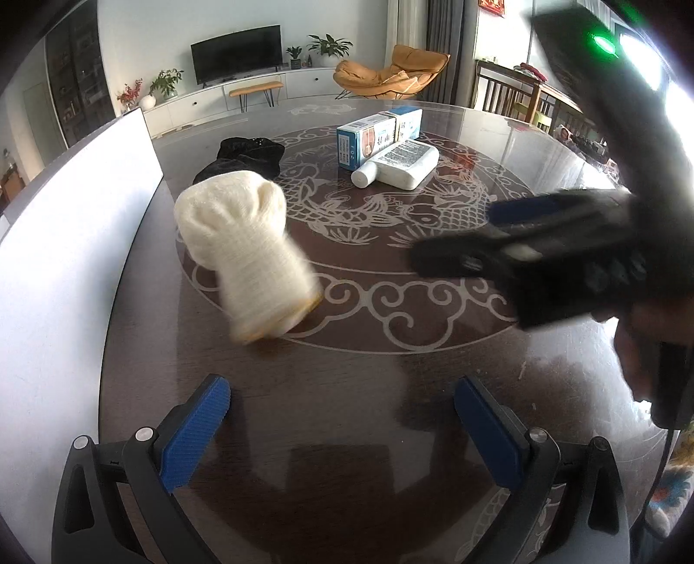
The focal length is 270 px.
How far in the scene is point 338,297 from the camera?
16.6 cm

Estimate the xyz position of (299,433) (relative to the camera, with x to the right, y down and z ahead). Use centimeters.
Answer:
(-2.0, 6.5, 12.0)

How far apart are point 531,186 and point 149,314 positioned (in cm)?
45.0

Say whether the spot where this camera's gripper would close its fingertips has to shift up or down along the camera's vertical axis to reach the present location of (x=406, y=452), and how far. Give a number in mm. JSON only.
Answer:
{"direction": "down", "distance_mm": 39}

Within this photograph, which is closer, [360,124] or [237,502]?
[237,502]

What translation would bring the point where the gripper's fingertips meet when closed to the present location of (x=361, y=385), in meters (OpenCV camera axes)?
(0.011, 0.009, 0.003)

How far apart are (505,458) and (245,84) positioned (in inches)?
117.08

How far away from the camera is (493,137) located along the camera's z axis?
38.4cm

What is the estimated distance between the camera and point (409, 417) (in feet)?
0.405

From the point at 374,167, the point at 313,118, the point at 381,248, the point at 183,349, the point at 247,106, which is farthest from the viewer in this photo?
the point at 247,106

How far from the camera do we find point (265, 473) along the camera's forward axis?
0.349 feet

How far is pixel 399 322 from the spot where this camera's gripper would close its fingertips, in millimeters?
48

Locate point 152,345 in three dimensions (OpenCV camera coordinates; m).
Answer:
(-0.125, 0.029, 0.145)

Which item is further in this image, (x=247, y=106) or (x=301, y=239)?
(x=247, y=106)

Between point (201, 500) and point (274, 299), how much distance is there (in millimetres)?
113

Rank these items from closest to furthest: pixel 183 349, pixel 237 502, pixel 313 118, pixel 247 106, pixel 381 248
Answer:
pixel 237 502 < pixel 183 349 < pixel 381 248 < pixel 313 118 < pixel 247 106

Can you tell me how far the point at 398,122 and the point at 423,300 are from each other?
0.239 m

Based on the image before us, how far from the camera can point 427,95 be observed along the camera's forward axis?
2.089 m

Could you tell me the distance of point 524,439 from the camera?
6.2cm

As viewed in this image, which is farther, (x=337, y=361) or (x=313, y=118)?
(x=313, y=118)

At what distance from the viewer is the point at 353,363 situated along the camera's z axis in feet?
0.462

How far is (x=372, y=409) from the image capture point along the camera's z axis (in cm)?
12.7

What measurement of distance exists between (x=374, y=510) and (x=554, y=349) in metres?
0.154

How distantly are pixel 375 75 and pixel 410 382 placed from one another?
93.57 inches

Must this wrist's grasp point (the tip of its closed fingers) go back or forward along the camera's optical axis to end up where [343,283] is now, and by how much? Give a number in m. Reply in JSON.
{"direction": "forward", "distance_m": 0.042}

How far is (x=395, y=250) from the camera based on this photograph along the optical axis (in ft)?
0.621

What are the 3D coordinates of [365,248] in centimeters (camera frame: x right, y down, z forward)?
(1.8, -3.8, 19.1)
